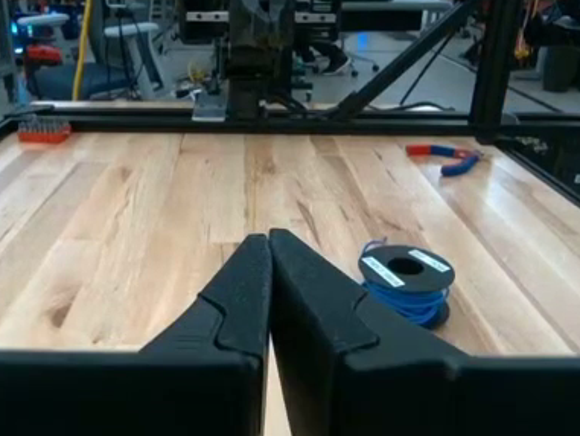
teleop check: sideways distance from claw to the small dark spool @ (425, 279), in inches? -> Right: 5.1 inches.
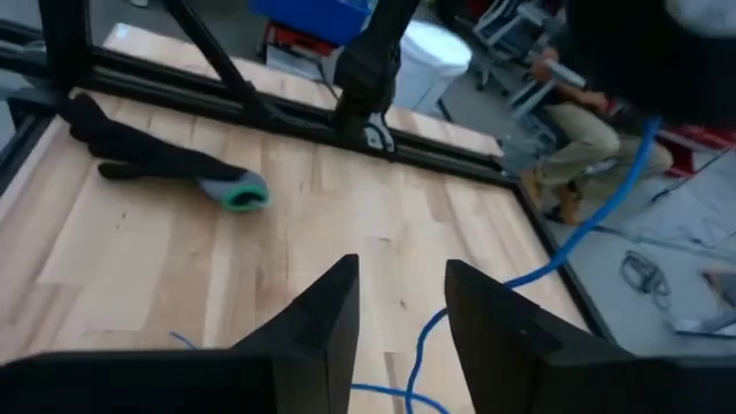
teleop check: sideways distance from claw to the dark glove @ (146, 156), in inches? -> Left: 9.9 inches.
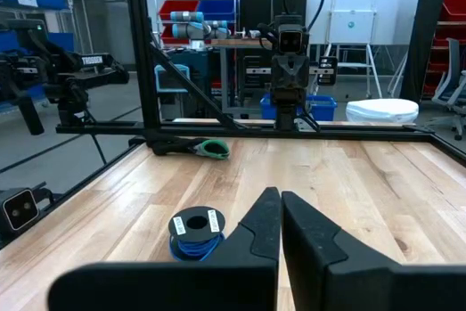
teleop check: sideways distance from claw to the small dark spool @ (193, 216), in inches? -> Left: 3.3 inches.
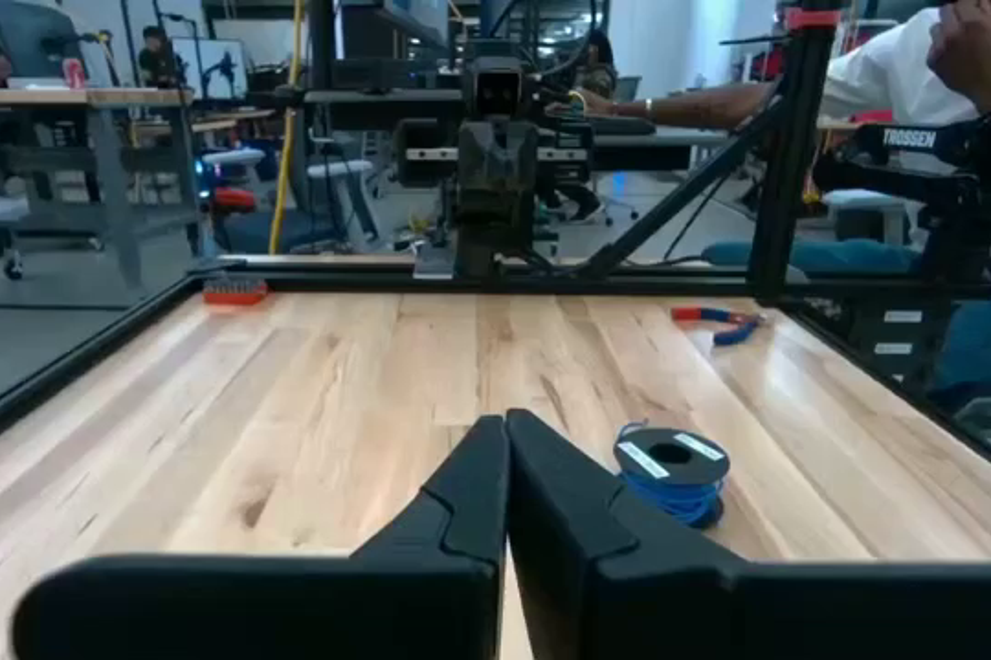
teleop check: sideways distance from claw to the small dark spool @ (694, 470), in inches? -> Right: 5.1 inches.
